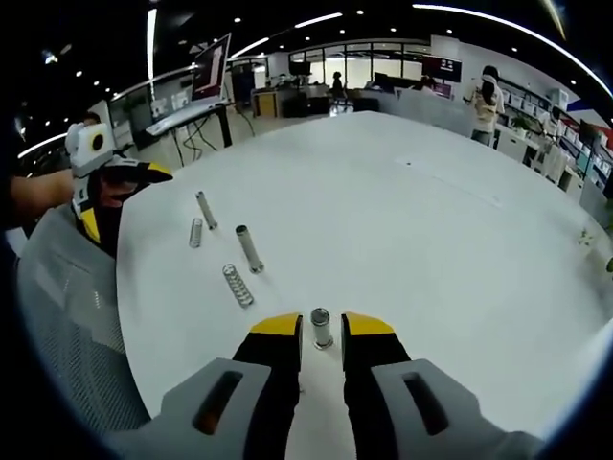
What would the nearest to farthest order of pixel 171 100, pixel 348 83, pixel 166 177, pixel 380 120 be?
pixel 166 177, pixel 380 120, pixel 171 100, pixel 348 83

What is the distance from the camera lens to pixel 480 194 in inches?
12.35

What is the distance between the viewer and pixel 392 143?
0.53 m

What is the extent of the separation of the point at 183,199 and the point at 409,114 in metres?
1.12

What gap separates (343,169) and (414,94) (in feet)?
2.97

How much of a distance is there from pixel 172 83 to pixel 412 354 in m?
6.12

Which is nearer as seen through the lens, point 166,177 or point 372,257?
point 372,257

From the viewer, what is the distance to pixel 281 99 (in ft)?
13.86

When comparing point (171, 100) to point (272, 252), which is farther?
point (171, 100)

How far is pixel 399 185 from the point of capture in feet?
1.10

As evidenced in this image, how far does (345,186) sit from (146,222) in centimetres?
39.5

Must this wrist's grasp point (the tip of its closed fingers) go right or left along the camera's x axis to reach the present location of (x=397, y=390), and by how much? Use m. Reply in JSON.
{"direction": "right", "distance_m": 0.022}

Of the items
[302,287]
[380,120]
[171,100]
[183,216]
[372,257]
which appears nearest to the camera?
[302,287]

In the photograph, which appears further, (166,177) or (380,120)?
(380,120)

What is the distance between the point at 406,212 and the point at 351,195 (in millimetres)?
90

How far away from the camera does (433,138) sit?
1.976 feet

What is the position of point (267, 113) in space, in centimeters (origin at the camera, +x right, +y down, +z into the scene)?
(-118.3, -287.6, 445.5)

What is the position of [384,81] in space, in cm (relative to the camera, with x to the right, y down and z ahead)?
(166.7, -348.1, 373.0)

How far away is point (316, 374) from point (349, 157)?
42.2 centimetres

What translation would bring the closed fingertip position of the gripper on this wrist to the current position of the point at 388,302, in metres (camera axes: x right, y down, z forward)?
(0.065, 0.009, 0.049)

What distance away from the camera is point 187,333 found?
0.500ft

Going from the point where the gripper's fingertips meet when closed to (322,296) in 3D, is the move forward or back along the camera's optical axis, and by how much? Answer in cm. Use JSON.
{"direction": "forward", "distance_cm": 6.0}

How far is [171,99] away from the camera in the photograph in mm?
3403

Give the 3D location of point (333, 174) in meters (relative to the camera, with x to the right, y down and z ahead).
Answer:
(0.036, -0.100, 0.373)

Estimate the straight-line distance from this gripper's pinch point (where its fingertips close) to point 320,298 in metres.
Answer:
0.06

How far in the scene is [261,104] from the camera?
14.222ft

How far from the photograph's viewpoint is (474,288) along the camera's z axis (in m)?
0.17
